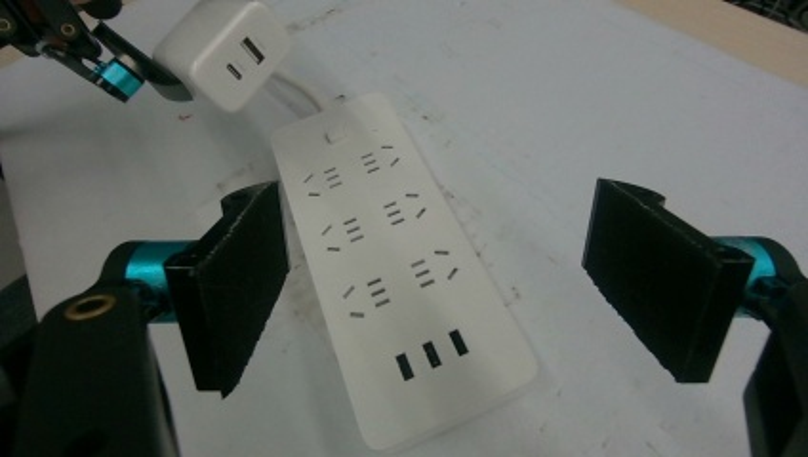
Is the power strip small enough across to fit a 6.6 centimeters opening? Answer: No
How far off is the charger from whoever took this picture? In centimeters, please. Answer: 17.9 centimeters
